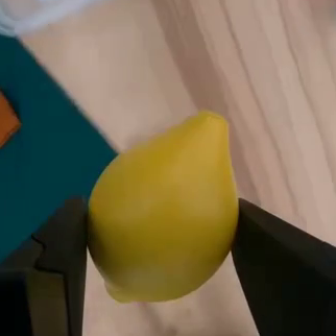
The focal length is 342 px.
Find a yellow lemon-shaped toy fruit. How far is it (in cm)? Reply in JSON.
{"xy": [162, 205], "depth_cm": 8.7}
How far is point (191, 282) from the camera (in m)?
0.094
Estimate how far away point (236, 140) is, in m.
0.290
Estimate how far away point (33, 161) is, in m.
0.302
